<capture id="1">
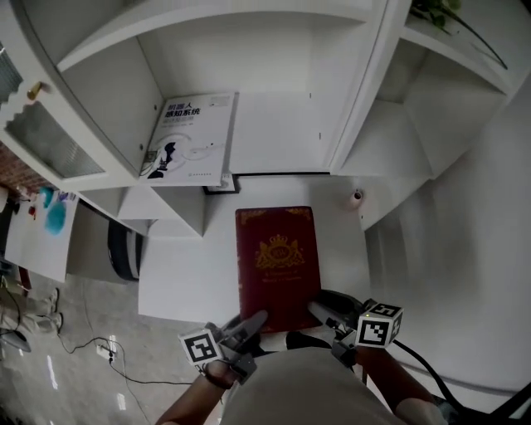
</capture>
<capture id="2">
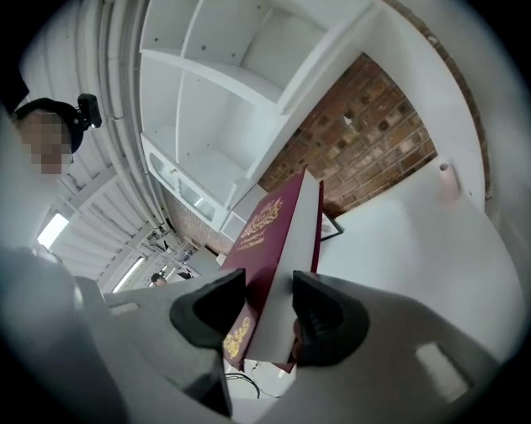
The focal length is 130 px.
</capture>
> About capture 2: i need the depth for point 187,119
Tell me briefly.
Approximately 35.0 cm.
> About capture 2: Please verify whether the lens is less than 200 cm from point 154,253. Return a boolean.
false
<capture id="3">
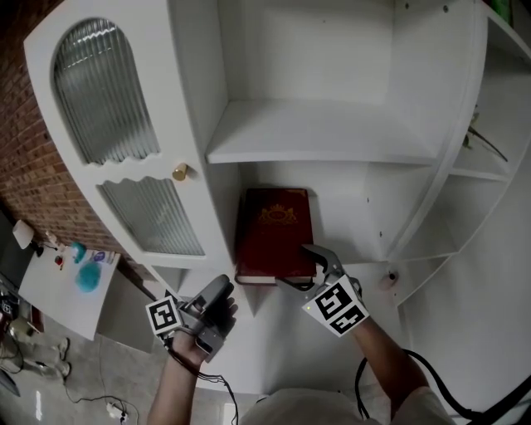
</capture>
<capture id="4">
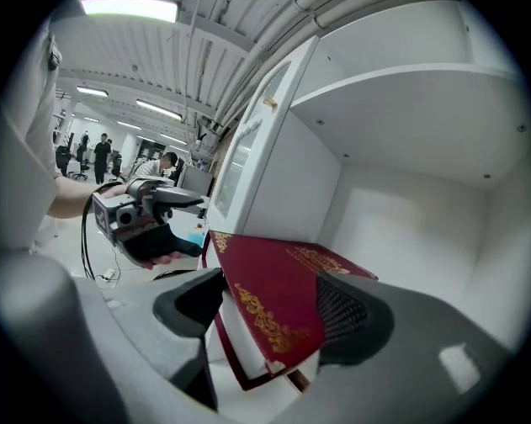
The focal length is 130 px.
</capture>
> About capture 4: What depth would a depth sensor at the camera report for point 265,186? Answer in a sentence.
That's 22.2 cm.
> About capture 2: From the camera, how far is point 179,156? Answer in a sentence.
It's about 45.1 cm away.
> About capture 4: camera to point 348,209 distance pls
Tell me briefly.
Maybe 30.3 cm.
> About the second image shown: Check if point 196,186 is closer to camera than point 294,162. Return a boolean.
true
